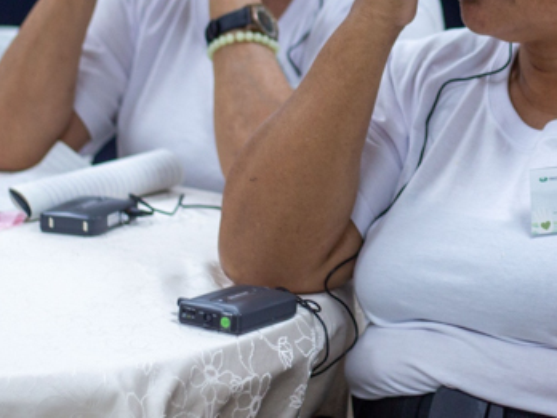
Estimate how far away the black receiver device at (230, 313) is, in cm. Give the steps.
Opposite edges: (178, 313), (297, 306)
Physical size ≈ 9.8 cm
Size in the image = √((297 − 178)² + (313 − 306)²) = 119 px
Focal length ≈ 3050 px
Depth = focal length × physical size ÷ size in the image = 3050 × 9.8 ÷ 119 = 251.2 cm
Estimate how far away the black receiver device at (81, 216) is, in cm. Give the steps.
Opposite edges: (39, 216), (131, 216)
Physical size ≈ 8.0 cm
Size in the image = 131 − 39 = 92 px
Depth = focal length × physical size ÷ size in the image = 3050 × 8.0 ÷ 92 = 265.2 cm
